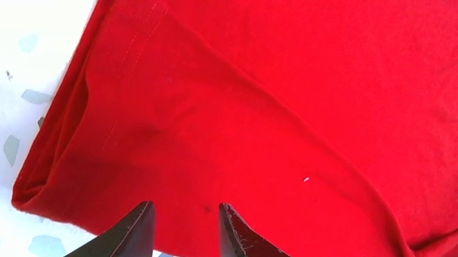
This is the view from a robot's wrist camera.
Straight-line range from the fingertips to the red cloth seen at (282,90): 120mm.
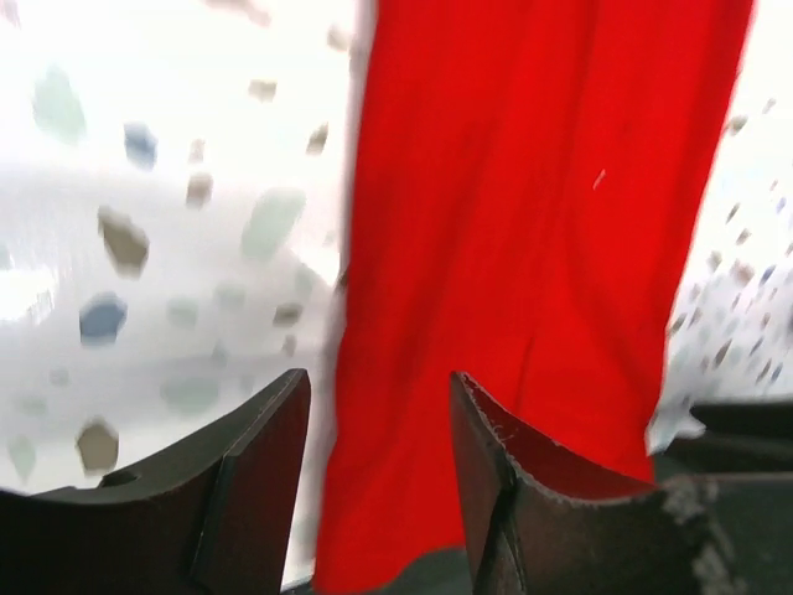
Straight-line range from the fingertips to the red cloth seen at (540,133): 131mm.
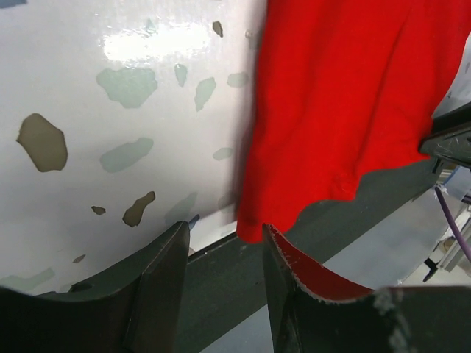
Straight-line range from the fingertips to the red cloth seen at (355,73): 111mm.
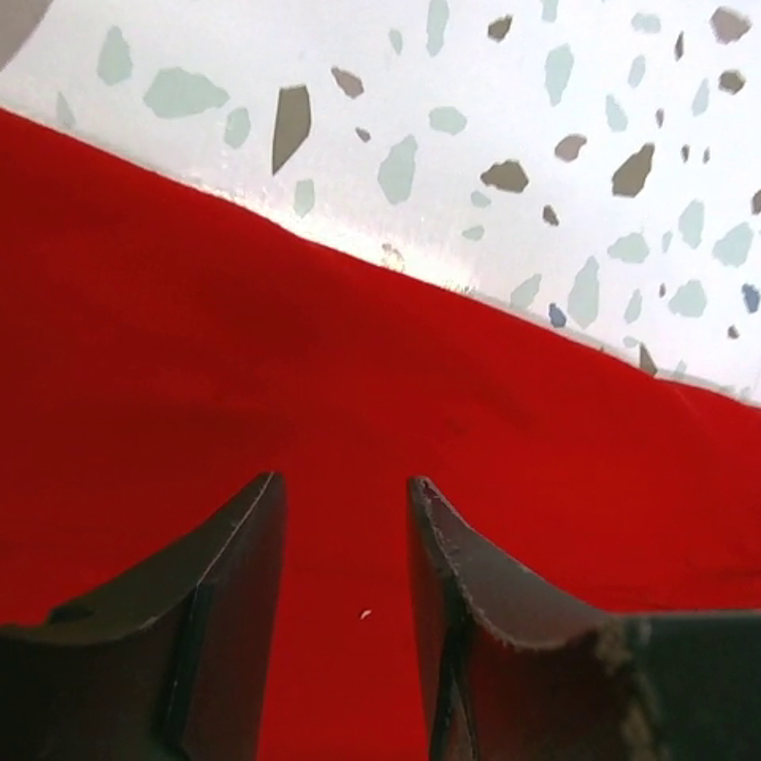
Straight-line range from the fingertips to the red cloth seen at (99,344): 85mm.
